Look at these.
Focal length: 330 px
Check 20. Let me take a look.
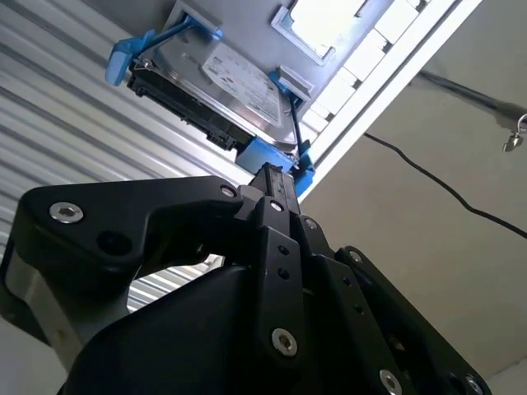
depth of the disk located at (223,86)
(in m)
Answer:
0.190
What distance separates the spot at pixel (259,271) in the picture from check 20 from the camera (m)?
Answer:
0.082
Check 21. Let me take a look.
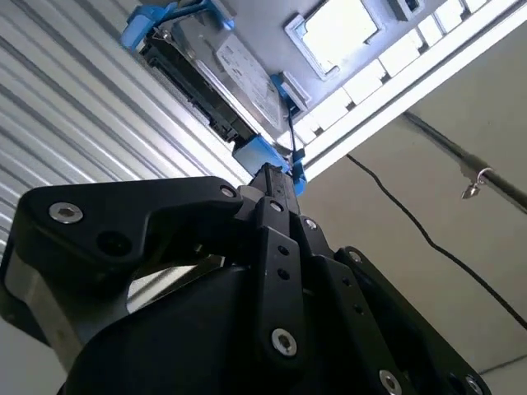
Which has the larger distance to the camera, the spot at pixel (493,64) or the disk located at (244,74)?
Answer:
spot at pixel (493,64)
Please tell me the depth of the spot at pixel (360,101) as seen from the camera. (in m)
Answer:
0.328
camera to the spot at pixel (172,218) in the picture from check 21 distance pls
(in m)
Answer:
0.092
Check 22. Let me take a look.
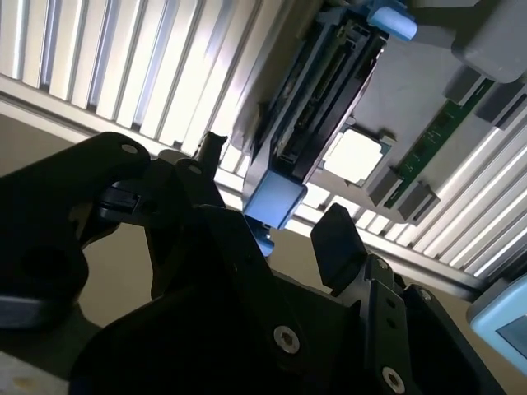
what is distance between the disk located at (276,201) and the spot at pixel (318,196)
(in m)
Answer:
0.200
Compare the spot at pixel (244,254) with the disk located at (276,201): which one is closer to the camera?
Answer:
spot at pixel (244,254)
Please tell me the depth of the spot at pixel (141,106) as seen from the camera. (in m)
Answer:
0.302
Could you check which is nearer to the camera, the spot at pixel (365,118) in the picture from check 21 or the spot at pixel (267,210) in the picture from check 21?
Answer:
spot at pixel (267,210) in the picture from check 21
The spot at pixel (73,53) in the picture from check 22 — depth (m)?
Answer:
0.279
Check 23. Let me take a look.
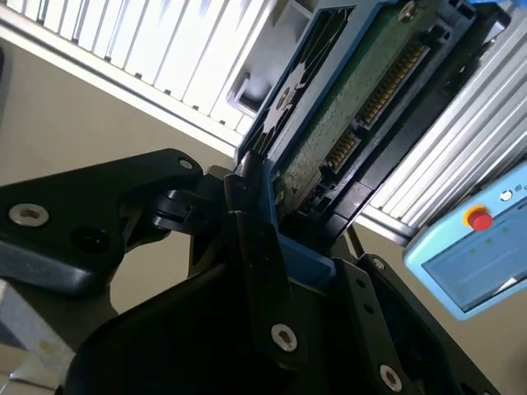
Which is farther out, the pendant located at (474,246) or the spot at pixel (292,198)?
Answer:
pendant located at (474,246)
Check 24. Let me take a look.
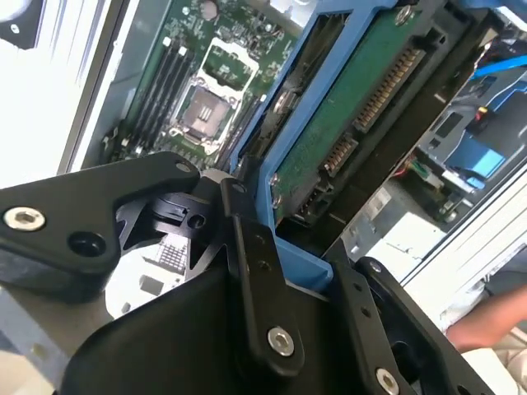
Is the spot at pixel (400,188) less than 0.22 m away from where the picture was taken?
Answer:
no
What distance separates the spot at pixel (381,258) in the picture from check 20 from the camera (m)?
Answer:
1.648
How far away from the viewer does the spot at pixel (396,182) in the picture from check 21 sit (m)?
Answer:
1.373
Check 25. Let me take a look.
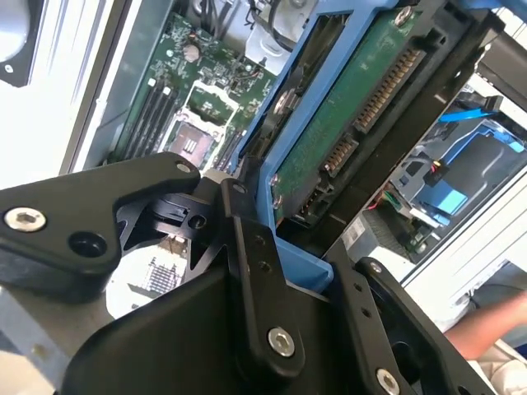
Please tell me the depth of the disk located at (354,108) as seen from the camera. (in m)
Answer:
0.103
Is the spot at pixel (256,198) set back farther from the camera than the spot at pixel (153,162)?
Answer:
yes
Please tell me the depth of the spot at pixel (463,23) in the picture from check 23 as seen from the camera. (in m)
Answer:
0.090
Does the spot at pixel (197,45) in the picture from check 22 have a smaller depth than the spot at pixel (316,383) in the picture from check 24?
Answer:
no
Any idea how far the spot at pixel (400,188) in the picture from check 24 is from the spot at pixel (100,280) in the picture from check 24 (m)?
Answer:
0.435
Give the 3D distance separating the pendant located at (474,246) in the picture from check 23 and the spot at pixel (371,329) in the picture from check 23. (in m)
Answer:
0.522
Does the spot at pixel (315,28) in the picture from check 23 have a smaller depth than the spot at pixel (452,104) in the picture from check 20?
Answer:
yes
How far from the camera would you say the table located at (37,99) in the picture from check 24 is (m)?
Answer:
0.467
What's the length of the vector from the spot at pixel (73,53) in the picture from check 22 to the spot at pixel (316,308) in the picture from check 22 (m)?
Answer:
0.303
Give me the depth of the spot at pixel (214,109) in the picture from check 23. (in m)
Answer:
0.436
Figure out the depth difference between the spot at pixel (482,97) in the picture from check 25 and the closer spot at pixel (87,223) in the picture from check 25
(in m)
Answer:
0.222
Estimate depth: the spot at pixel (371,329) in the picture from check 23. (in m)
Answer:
0.083
